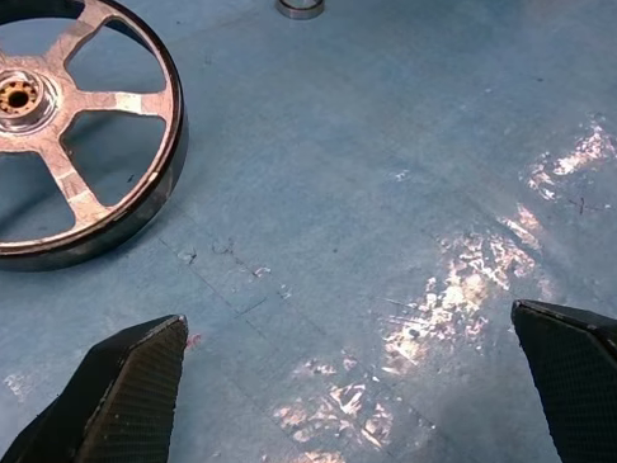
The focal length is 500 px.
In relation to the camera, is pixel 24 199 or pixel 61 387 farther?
pixel 24 199

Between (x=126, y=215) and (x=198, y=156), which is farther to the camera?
(x=198, y=156)

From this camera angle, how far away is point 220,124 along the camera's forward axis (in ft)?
0.54

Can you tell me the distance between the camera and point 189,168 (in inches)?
6.03

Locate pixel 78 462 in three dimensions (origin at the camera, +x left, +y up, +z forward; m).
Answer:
(0.028, -0.029, 0.059)

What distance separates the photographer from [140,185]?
127mm

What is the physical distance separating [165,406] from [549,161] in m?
0.14

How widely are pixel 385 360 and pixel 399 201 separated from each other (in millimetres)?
51

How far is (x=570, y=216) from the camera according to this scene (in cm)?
15.7

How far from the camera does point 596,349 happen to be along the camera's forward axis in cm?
7.5

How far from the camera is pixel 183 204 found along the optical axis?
0.478ft

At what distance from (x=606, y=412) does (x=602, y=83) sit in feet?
0.53

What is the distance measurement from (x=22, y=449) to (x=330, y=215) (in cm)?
10.3

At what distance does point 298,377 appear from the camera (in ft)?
0.40

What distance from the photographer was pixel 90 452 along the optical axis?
62mm

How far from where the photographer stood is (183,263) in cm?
13.6

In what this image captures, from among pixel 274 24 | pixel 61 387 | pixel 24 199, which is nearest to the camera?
pixel 61 387

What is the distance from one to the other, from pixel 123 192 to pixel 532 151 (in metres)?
0.13

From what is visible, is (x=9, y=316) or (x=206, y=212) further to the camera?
(x=206, y=212)

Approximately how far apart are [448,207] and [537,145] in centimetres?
4.5

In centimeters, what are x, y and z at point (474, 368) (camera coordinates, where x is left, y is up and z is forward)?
(-4.3, -3.5, 12.7)

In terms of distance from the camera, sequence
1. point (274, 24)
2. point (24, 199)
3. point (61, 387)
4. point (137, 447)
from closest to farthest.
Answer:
point (137, 447), point (61, 387), point (24, 199), point (274, 24)

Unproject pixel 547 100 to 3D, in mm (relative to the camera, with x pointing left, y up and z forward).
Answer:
(-87, 48, 185)
